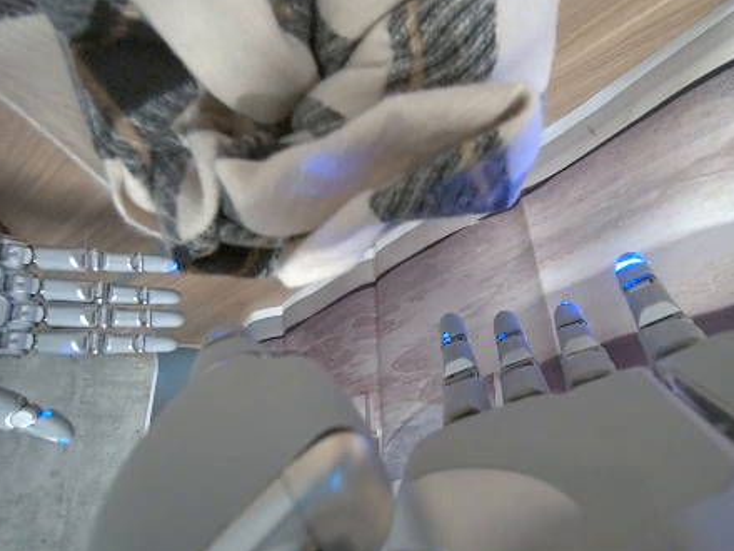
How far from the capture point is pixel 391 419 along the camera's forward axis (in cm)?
43.3

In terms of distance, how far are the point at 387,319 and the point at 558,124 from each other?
0.943 ft

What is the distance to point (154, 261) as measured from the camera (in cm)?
37.2

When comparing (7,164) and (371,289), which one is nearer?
(7,164)

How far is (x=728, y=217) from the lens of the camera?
0.803 feet

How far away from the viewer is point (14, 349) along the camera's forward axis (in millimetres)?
320

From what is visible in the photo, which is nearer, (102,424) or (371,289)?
(371,289)

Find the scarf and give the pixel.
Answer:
(311, 101)

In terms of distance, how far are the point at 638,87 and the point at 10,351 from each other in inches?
21.58

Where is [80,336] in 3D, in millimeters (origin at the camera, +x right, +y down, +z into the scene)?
(-224, 47, 338)

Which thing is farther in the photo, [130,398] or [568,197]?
[130,398]

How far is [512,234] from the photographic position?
1.239ft

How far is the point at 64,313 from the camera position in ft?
1.10

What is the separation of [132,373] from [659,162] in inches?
39.12

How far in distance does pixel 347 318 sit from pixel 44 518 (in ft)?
2.05

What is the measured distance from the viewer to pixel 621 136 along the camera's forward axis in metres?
0.31

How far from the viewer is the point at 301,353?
61.3 cm

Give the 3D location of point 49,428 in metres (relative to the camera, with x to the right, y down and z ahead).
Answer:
(-0.226, 0.104, 0.306)
